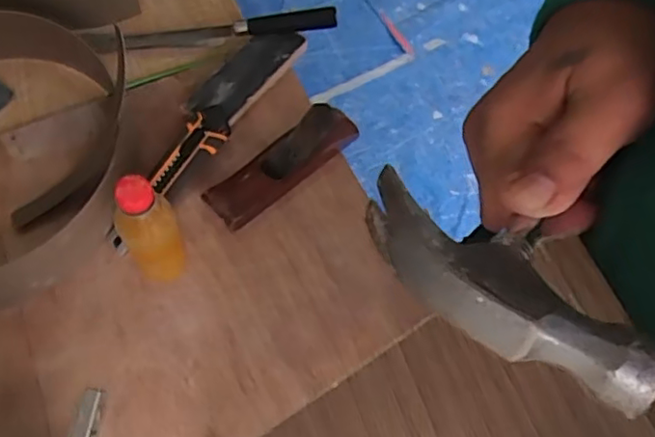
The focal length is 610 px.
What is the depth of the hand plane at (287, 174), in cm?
68.1
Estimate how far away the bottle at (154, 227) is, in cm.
57.5
